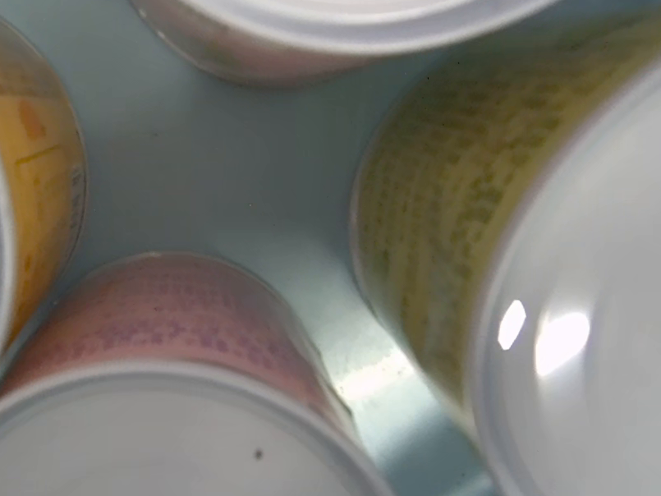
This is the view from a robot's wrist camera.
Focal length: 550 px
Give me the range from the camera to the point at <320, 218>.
13.1 cm.

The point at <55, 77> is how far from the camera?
10.6 cm.

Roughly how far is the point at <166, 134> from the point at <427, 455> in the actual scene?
9.8 cm.

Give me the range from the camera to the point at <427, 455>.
15.2 cm.

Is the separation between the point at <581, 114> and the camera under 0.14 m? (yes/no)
Yes.

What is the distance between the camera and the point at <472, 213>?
8.2 cm.

